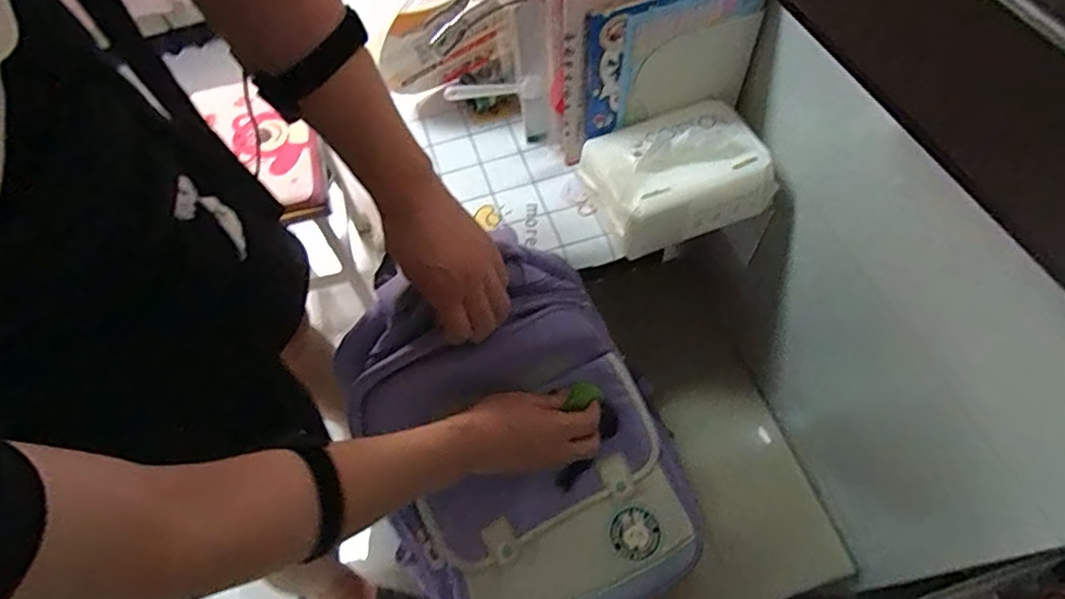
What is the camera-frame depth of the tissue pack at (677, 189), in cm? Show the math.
Edge pixels: (594, 206), (765, 146)
Physical span across the line of sight ≈ 18.3 cm
Span in the image = sqrt((765 - 594)^2 + (206 - 146)^2) = 181 px
Focal length ≈ 610 px
Depth = focal length * physical span / span in the image = 610 * 18.3 / 181 = 61.7 cm
